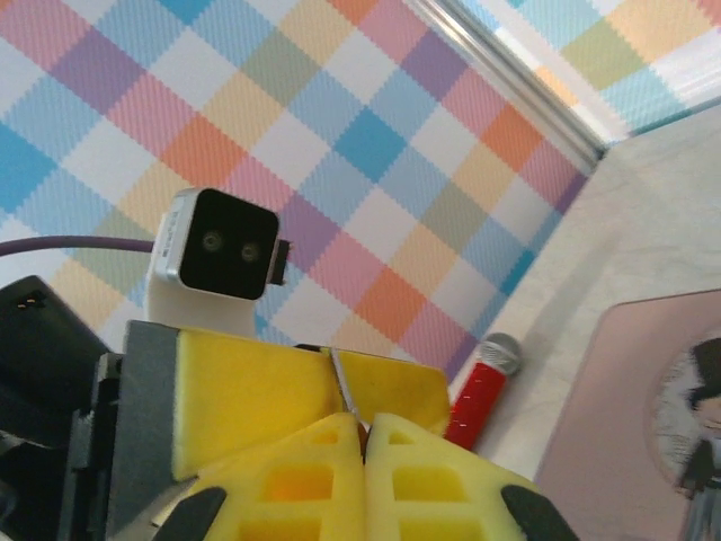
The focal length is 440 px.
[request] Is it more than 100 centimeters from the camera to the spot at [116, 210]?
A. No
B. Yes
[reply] A
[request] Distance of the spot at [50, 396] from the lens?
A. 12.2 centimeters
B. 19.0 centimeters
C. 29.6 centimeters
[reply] B
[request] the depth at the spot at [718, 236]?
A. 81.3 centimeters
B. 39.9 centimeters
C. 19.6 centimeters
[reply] B
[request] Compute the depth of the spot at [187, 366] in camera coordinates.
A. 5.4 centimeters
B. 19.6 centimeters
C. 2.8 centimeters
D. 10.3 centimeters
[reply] D
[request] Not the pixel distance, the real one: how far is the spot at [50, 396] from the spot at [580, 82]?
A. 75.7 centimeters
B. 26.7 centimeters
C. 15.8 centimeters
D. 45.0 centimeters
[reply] A
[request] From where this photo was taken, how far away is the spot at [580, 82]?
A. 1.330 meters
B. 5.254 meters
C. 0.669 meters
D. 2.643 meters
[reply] C
